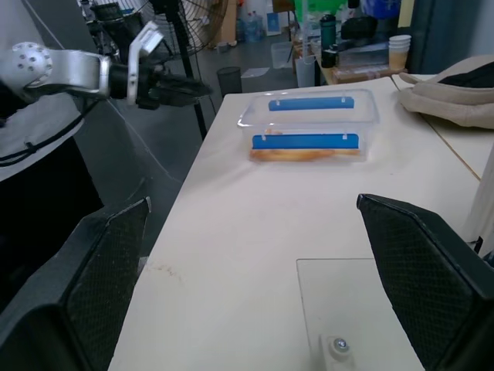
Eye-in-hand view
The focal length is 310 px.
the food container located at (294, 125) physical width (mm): 179
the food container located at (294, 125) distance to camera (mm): 404
